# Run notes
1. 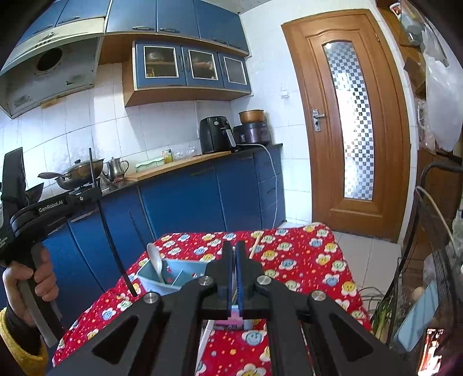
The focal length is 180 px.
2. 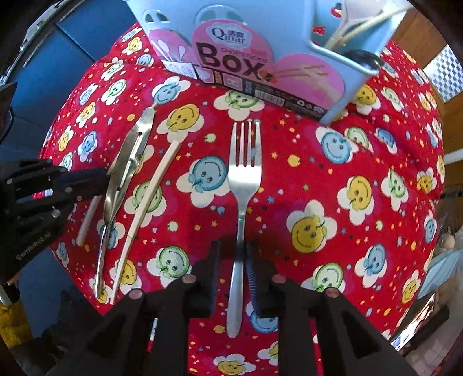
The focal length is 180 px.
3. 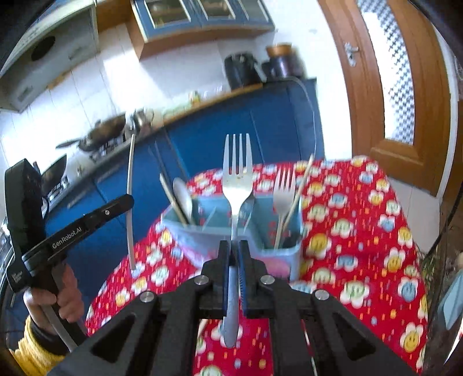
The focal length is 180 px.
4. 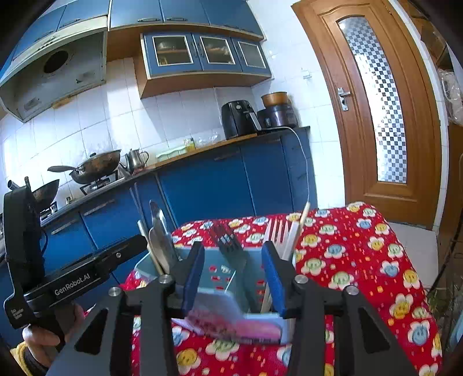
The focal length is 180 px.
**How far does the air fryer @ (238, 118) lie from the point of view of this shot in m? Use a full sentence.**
The air fryer @ (238, 118) appears at a camera distance of 1.148 m.

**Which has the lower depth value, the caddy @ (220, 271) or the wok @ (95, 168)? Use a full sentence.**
When the caddy @ (220, 271) and the wok @ (95, 168) are compared by distance to the camera, the closer is the caddy.

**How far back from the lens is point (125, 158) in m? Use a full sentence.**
The camera is separated from point (125, 158) by 1.022 m.

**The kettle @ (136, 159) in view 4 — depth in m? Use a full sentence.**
From the lens, the kettle @ (136, 159) in view 4 is about 0.993 m away.

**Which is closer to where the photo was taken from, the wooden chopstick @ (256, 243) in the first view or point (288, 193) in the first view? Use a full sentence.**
Out of the wooden chopstick @ (256, 243) in the first view and point (288, 193) in the first view, closest to the camera is the wooden chopstick @ (256, 243) in the first view.

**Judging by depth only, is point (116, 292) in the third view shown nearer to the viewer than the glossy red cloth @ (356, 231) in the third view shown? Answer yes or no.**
no

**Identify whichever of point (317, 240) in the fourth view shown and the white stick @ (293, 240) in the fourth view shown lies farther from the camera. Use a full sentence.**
For point (317, 240) in the fourth view shown versus the white stick @ (293, 240) in the fourth view shown, the deeper object is point (317, 240) in the fourth view shown.

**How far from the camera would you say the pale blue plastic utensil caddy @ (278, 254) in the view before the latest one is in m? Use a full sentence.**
Along the camera's viewing axis, the pale blue plastic utensil caddy @ (278, 254) in the view before the latest one is 0.190 m out.

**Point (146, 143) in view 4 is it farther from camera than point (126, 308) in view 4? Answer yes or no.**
yes

